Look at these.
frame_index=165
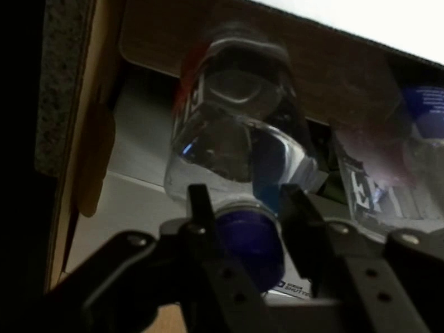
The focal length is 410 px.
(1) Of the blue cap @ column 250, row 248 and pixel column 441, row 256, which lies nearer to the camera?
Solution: pixel column 441, row 256
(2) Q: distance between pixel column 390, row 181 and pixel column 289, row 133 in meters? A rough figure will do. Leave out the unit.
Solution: 0.06
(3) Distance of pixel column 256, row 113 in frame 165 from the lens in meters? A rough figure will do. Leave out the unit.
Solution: 0.20
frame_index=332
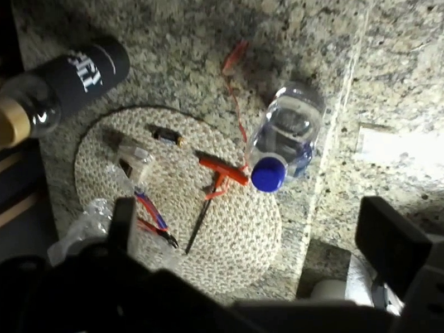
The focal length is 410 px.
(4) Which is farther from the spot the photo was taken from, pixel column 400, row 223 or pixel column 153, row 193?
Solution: pixel column 153, row 193
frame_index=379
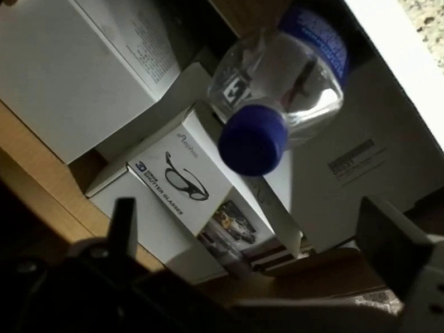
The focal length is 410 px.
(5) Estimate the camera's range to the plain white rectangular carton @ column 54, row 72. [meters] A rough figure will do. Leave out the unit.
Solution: 0.35
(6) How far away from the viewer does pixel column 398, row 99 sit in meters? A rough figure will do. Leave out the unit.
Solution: 0.34
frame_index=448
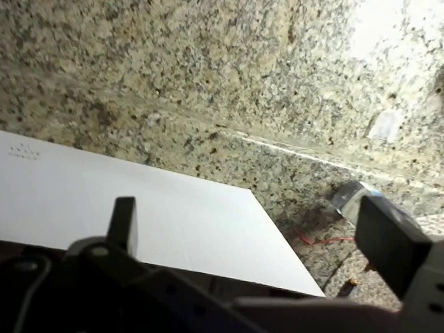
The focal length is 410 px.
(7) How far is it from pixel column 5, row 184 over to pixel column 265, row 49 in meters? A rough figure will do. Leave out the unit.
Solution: 0.47
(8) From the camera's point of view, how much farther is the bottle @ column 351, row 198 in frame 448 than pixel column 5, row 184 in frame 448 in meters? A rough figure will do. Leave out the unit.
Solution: 0.29
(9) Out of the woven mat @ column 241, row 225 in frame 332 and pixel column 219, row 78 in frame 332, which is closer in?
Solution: pixel column 219, row 78 in frame 332
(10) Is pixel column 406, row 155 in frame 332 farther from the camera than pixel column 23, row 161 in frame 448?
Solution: Yes.
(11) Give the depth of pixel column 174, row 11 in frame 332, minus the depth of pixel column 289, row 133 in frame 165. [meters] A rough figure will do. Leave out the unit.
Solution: 0.33
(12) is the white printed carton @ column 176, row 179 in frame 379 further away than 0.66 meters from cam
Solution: No.
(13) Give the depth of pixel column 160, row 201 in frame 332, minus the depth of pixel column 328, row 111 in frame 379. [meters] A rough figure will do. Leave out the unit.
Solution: 0.47
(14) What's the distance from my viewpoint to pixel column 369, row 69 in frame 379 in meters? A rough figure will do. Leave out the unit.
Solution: 0.34
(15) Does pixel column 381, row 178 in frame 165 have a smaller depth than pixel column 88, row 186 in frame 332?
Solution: Yes.
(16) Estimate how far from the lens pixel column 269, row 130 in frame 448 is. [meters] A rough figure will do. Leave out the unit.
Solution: 0.76
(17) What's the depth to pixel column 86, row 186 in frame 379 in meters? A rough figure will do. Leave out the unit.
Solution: 0.43
